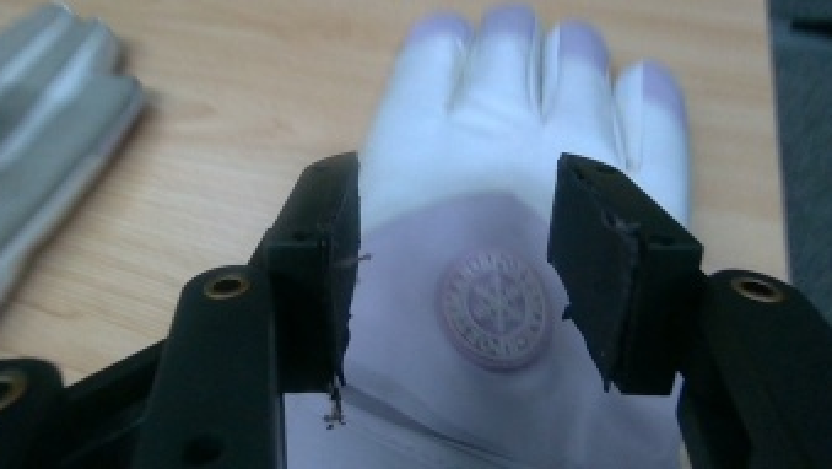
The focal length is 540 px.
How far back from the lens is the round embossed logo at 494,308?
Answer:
Maybe 13.2cm.
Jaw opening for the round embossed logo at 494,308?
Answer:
2.6cm wide.
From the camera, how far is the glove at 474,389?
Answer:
About 12.4cm.
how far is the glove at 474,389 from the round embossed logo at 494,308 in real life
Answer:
It's about 2.0cm.
